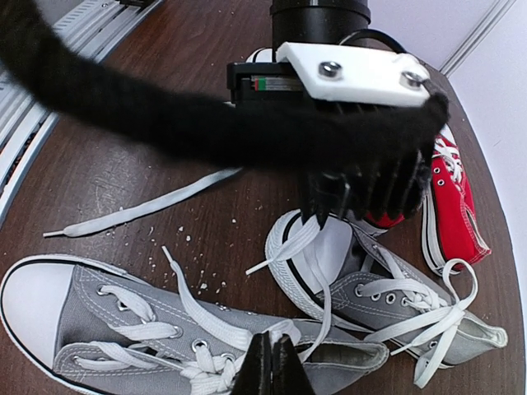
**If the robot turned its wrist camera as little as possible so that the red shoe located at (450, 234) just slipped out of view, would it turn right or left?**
left

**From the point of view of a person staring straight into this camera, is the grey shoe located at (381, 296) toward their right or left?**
left

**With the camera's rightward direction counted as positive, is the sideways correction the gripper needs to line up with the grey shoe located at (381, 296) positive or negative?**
positive

